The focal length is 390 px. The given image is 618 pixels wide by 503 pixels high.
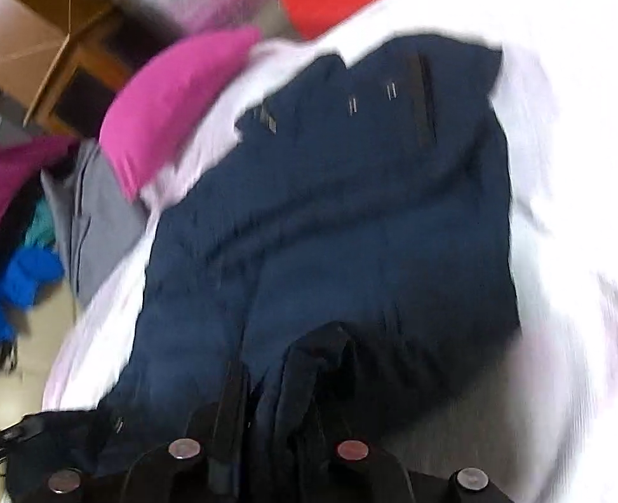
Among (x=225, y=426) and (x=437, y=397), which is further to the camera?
(x=437, y=397)

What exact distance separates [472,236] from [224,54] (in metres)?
0.591

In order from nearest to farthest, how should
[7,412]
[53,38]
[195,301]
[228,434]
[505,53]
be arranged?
1. [228,434]
2. [505,53]
3. [195,301]
4. [7,412]
5. [53,38]

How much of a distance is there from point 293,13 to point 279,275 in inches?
28.19

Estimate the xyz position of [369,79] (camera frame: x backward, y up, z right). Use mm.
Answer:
(-354, 167, 63)

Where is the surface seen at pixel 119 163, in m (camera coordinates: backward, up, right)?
(-0.672, 0.174, -0.359)

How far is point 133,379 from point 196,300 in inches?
4.93

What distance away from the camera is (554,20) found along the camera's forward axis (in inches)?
11.81

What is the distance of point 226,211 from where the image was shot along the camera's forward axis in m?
0.397

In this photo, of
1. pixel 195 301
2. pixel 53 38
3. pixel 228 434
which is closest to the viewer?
pixel 228 434

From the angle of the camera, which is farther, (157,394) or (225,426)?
(157,394)

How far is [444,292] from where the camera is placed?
0.225 meters

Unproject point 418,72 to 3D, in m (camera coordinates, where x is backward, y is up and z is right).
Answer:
(-0.310, 0.157, 0.099)

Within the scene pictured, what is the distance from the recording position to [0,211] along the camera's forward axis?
2.355 ft

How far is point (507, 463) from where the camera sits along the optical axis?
15.8 centimetres

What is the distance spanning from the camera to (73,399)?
56.4 centimetres

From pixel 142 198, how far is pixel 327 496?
901 millimetres

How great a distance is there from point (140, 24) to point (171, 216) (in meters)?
0.889

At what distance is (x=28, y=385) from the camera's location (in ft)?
2.144

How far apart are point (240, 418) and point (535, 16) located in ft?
1.545

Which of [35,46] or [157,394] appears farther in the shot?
[35,46]

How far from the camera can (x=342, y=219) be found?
31.2cm

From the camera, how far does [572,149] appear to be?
22.9 cm
